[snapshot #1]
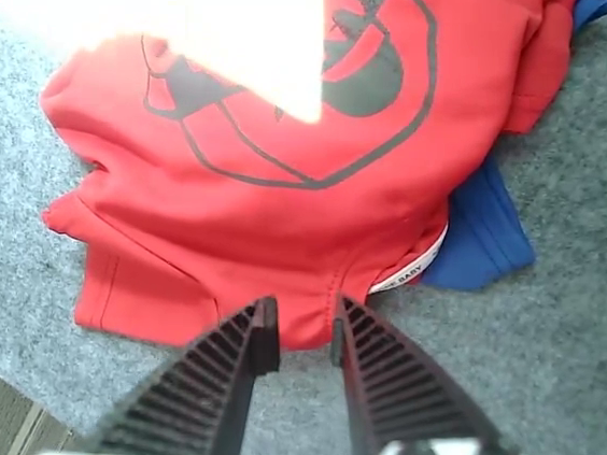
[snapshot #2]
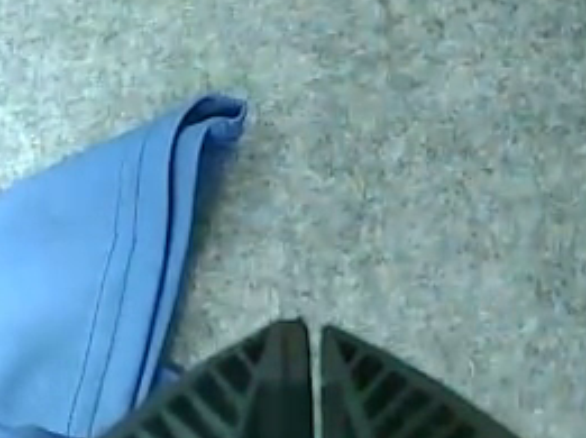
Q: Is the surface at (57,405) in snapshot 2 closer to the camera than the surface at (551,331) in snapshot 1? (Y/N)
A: N.
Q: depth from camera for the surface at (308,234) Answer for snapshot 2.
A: 30.8cm.
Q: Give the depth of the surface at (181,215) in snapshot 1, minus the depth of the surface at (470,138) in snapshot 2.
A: -8.6cm.
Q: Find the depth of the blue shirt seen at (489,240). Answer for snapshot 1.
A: 23.4cm.
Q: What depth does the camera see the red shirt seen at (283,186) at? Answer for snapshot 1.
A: 20.0cm.
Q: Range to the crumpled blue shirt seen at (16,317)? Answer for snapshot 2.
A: 31.6cm.
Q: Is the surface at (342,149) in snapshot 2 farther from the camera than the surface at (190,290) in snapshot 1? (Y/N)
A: Y.
